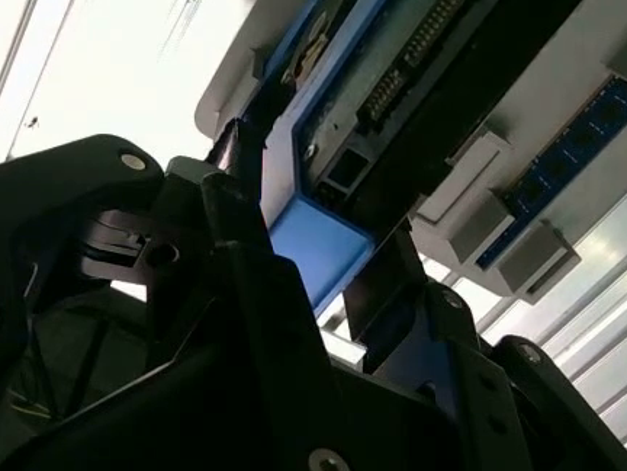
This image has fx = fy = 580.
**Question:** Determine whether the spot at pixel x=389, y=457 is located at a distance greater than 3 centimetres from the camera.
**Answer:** yes

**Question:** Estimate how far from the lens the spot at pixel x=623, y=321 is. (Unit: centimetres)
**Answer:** 36.6

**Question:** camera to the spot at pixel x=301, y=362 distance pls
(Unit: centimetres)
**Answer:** 7.6

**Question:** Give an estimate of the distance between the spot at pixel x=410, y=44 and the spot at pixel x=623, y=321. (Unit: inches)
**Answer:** 12.5

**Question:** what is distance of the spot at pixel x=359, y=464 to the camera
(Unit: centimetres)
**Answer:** 6.6

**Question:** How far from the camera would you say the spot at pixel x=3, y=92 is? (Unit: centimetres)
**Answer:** 26.4

